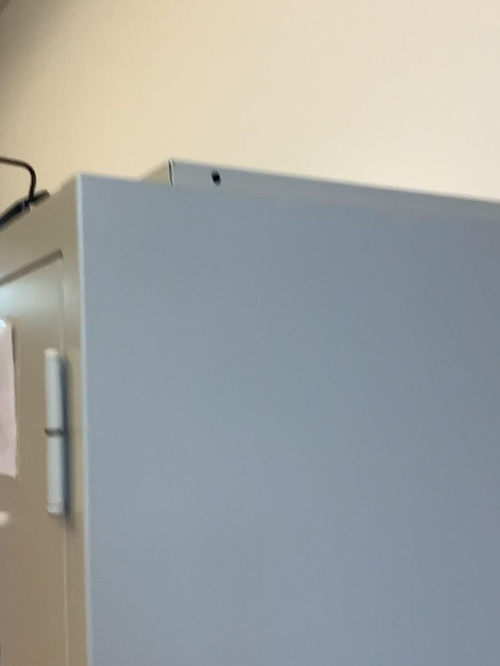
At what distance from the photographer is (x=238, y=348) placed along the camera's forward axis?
464 millimetres

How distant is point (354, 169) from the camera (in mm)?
1000

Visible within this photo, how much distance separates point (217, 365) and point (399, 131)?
588 mm

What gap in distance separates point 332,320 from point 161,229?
0.14 metres

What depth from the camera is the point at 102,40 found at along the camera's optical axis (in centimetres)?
173

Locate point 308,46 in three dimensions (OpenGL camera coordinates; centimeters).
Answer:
(9, 42, -108)

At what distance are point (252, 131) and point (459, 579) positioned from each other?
0.85 metres

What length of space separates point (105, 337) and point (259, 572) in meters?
0.17

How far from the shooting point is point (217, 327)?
0.46 meters

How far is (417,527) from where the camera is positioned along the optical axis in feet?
1.75

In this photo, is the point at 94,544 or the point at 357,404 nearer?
the point at 94,544

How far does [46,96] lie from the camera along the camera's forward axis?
207 centimetres

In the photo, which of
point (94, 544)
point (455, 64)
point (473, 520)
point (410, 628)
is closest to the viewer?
point (94, 544)

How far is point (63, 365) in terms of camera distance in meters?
0.47

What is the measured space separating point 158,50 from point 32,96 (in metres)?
0.83

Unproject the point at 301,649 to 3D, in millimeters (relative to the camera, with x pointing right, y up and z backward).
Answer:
(31, -193, -472)

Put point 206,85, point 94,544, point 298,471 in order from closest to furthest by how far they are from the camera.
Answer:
point 94,544 < point 298,471 < point 206,85

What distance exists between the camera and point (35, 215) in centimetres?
49

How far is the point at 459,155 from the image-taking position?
855 millimetres

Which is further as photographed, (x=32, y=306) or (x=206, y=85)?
(x=206, y=85)

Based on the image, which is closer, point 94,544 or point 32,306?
point 94,544

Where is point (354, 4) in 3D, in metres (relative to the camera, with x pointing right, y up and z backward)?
(0.14, 0.44, -0.99)

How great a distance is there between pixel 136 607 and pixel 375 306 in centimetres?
25
